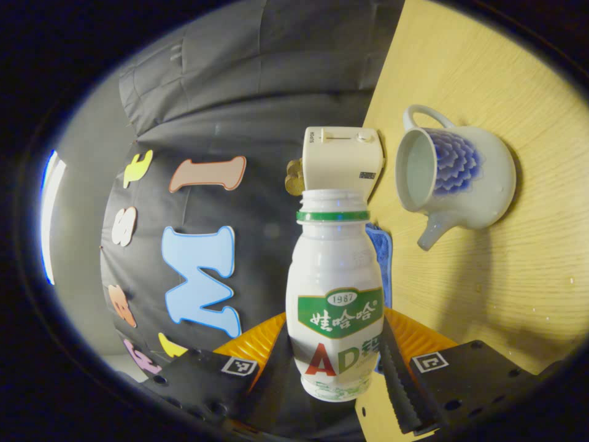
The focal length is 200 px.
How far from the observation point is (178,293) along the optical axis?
56.0 cm

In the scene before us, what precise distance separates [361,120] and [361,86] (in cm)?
16.4

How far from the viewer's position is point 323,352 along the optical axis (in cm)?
8.4

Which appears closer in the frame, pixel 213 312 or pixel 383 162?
pixel 383 162

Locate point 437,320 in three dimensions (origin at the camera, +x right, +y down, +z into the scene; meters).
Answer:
(0.164, 0.138, 0.162)

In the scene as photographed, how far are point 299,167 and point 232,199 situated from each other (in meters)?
0.28

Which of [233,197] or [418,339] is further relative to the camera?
[233,197]

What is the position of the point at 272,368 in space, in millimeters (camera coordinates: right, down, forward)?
(-15, 76, 67)

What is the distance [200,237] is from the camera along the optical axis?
0.60 metres

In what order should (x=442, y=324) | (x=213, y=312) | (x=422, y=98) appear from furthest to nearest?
(x=213, y=312) > (x=422, y=98) > (x=442, y=324)

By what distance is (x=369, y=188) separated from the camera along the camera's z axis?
45.0cm

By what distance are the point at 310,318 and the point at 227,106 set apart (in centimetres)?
89.3

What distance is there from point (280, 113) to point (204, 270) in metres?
0.69

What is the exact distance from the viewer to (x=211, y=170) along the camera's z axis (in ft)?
2.25

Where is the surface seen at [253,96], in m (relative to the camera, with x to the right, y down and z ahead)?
(-0.192, -0.551, 0.623)

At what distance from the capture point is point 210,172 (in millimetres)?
685

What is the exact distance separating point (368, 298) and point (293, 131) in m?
0.75

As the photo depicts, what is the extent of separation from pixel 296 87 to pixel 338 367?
81.4 centimetres

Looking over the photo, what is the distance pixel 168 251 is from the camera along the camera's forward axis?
602 millimetres

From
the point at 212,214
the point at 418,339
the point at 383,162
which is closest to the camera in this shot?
the point at 418,339

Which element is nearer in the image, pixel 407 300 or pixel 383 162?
pixel 407 300

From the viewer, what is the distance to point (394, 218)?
1.147ft

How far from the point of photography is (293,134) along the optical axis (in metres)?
0.70
